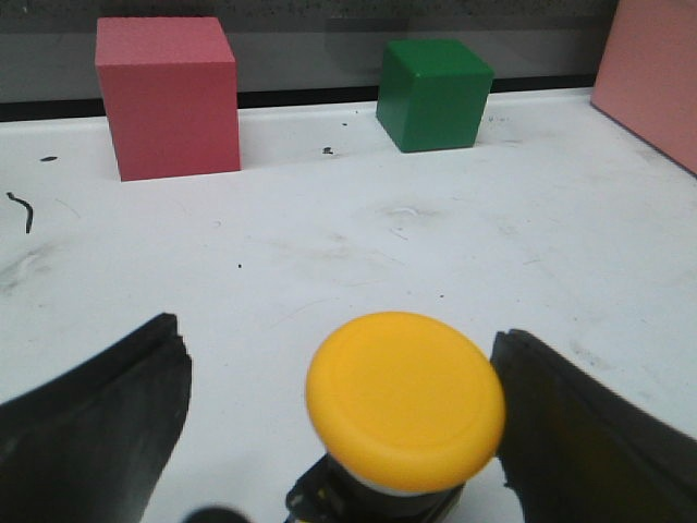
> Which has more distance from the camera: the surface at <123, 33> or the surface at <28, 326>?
surface at <123, 33>
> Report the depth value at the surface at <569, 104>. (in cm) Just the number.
39.4
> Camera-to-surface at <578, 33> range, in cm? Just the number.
38.3
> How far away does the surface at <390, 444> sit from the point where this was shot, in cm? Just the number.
9.0
